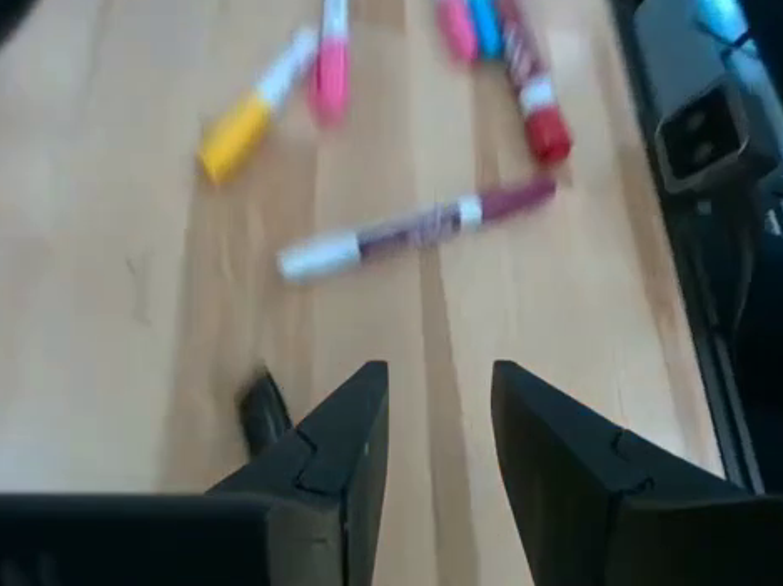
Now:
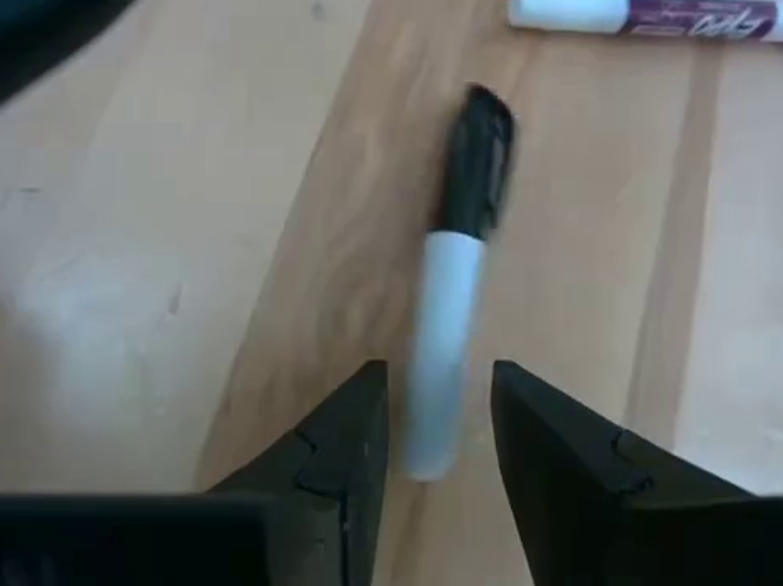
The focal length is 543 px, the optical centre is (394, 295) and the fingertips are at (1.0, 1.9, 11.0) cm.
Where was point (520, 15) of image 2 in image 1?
[287, 282]
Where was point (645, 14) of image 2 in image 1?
[371, 238]
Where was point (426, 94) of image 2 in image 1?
[233, 360]
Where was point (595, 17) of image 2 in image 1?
[340, 265]
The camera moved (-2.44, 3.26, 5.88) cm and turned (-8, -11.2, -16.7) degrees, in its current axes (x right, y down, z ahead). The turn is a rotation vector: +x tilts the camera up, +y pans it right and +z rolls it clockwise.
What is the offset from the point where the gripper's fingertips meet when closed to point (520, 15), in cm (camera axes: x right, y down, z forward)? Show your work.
Same point in image 1: (287, 282)
Lens distortion: small
With the camera's turn undone = (287, 282) rotated by (8, 11.2, 16.7) degrees = (412, 192)
Parallax in y = 192 - 15 = 177 px
Pixels from centre = 192 - 295 = -103 px
Depth = (focal length * move down - pixels from centre * move ahead) / parallax = (543 * 3.26 - (-103) * 5.88) / 177 = (1770.18 - (-605.64)) / 177 = 2375.82 / 177 = 13.4 cm
Right of the camera = (x - centre x) * depth / focal length = (520 - 394) * 13.4 / 543 = 3.1 cm
Down from the camera = (y - centre y) * depth / focal length = (15 - 295) * 13.4 / 543 = -6.9 cm
Offset = (right, down, depth) - fingertips = (3.1, -6.9, 13.4) - (1.0, 1.9, 11.0) = (2.1, -8.8, 2.4) cm
Would closing now pinch that exact spot? no
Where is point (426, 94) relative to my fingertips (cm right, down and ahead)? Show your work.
Same point in image 1: (233, 360)
Lens distortion: small
With the camera's turn undone = (233, 360) rotated by (8, 11.2, 16.7) degrees = (342, 252)
Parallax in y = 252 - 94 = 158 px
Pixels from centre = 252 - 295 = -43 px
Depth = (focal length * move down - pixels from centre * move ahead) / parallax = (543 * 3.26 - (-43) * 5.88) / 158 = (1770.18 - (-252.84)) / 158 = 2023.02 / 158 = 12.8 cm
Right of the camera = (x - centre x) * depth / focal length = (426 - 394) * 12.8 / 543 = 0.8 cm
Down from the camera = (y - centre y) * depth / focal length = (94 - 295) * 12.8 / 543 = -4.7 cm
Offset = (right, down, depth) - fingertips = (0.8, -4.7, 12.8) - (1.0, 1.9, 11.0) = (-0.2, -6.6, 1.8) cm
Would closing now pinch that exact spot? no
